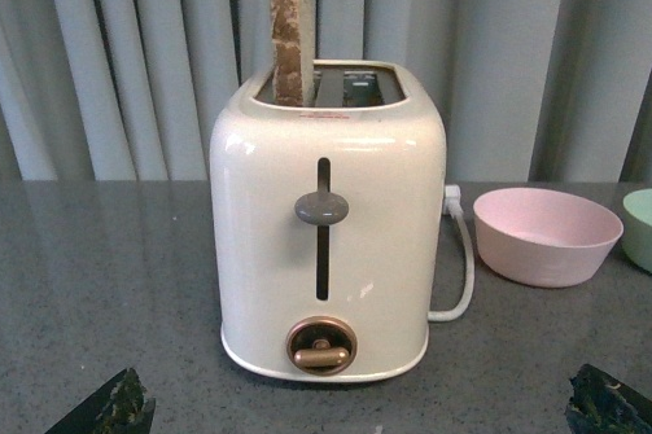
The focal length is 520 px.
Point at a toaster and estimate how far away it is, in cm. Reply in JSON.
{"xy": [326, 189], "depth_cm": 24.6}
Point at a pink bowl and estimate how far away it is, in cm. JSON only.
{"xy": [570, 232], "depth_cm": 46.8}
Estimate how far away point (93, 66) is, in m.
0.565
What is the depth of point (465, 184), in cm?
62.5
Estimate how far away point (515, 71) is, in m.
0.563
